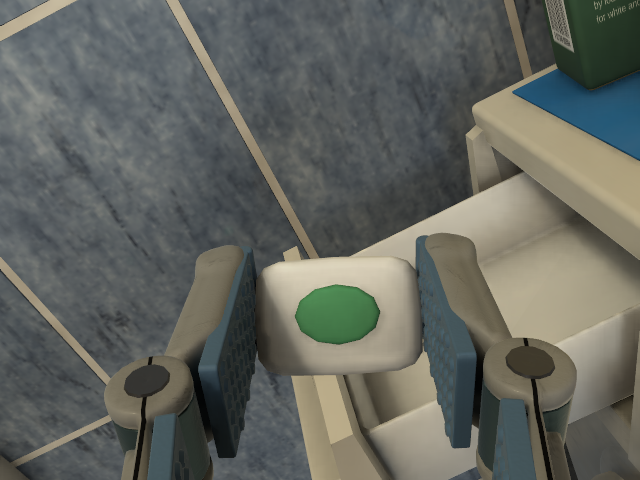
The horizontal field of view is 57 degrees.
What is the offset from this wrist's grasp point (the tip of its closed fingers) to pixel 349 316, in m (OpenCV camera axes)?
(0.003, 0.000, 0.000)

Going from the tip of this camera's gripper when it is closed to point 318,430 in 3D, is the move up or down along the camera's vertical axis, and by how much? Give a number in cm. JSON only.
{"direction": "down", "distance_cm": 10.1}

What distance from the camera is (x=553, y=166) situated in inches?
12.18

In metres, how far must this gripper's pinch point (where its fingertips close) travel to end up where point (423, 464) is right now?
0.196

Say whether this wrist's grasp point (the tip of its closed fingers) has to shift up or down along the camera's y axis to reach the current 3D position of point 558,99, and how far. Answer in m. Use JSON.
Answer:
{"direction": "up", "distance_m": 0.102}

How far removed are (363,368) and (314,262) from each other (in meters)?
0.027

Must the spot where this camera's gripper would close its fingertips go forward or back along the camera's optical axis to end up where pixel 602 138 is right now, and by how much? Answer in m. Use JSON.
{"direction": "forward", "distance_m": 0.167}

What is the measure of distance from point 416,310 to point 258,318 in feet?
0.122

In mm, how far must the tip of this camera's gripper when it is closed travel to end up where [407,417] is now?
165

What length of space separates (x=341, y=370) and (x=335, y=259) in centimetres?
2.6

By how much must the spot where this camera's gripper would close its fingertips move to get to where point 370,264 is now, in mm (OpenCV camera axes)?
(8, -12, 4)

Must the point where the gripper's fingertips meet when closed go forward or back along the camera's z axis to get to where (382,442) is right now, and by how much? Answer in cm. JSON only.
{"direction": "forward", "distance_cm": 15.1}

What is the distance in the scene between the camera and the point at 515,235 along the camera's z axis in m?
0.423

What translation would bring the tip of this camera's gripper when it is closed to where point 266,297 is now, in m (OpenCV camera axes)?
(-0.017, -0.004, 0.004)

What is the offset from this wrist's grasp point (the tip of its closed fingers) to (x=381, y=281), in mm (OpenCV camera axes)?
(10, -8, 3)

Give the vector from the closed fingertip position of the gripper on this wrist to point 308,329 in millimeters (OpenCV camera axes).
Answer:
(-7, 3, 0)

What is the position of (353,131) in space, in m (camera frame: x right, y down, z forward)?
(0.028, -0.090, 0.486)

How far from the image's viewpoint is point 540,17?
0.469 meters

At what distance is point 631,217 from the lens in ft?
0.832

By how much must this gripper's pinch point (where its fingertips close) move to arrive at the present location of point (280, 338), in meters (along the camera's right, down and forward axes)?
(-0.013, 0.006, 0.002)
